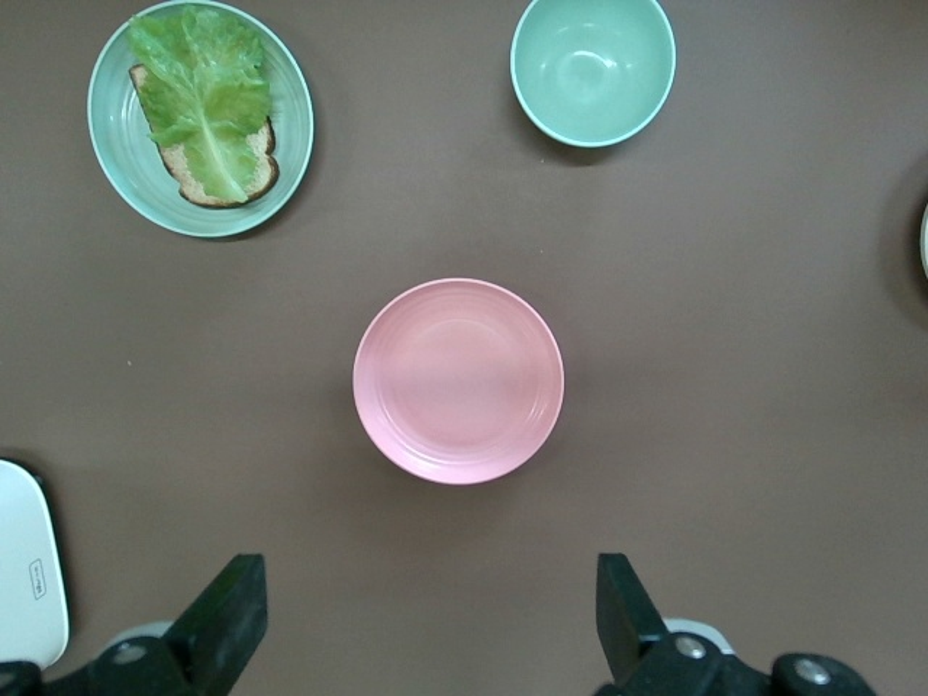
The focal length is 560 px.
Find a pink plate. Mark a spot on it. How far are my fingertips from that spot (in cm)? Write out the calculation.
Where the fingertips would meet: at (433, 566), depth ≈ 16.4 cm
Pink plate: at (458, 370), depth ≈ 55.0 cm
Ahead = object depth - fingertip depth = 55.0 - 16.4 = 38.6 cm
Right of the fingertips ≈ 0.1 cm
Down from the fingertips ≈ -4.6 cm
Distance = √(ahead² + right² + down²) = √(38.6² + 0.1² + (-4.6)²) = 38.9 cm
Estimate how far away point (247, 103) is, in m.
0.492
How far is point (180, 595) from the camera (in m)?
0.592
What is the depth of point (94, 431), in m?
0.565
